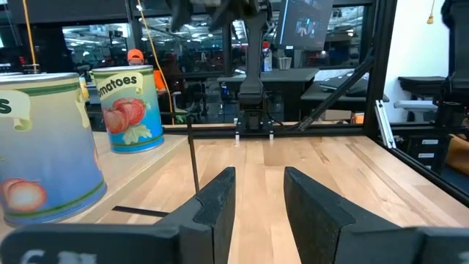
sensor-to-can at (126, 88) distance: 26.0 cm.
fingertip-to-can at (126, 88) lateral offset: Left 13.2 cm.
